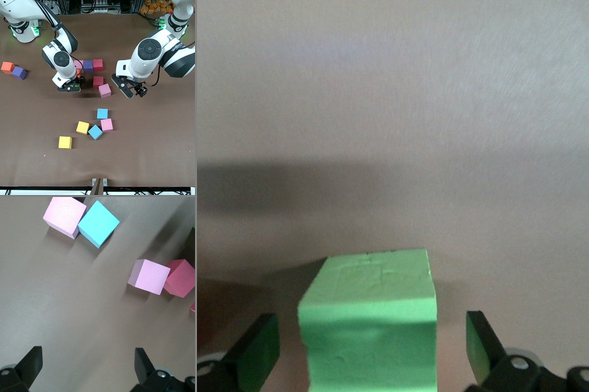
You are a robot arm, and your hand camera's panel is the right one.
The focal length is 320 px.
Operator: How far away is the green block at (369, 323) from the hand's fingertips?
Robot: I'd put it at 3.6 centimetres.
